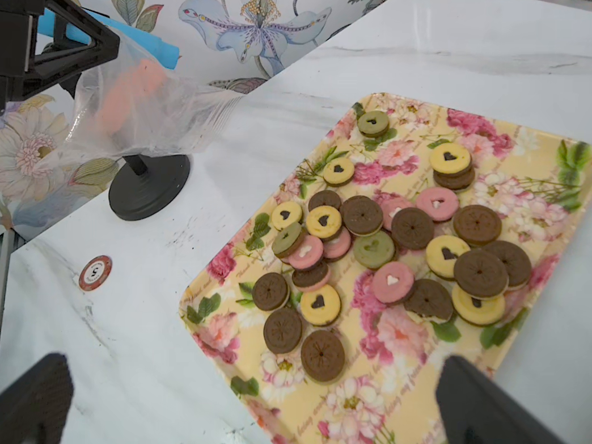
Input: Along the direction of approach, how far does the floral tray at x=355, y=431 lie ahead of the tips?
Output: 80 mm
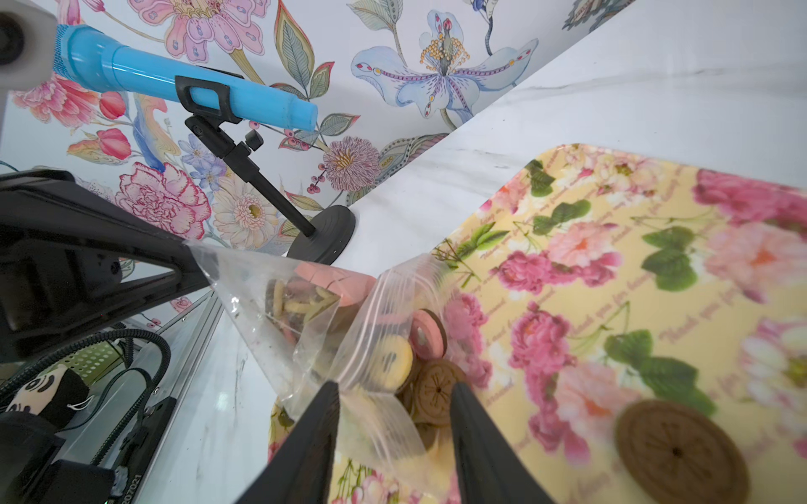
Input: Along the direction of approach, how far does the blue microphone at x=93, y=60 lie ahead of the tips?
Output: 212 mm
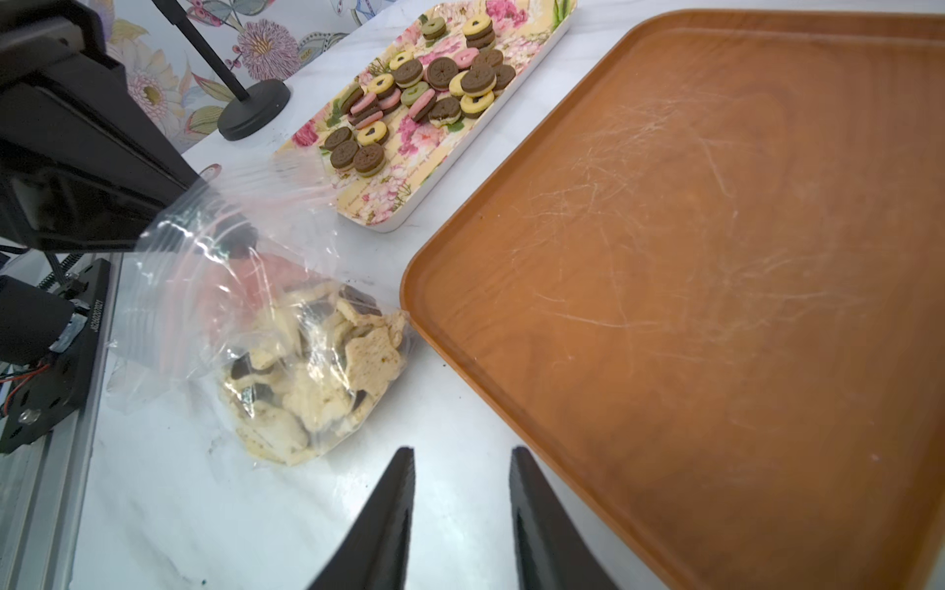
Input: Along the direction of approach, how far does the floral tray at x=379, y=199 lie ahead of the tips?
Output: 216 mm
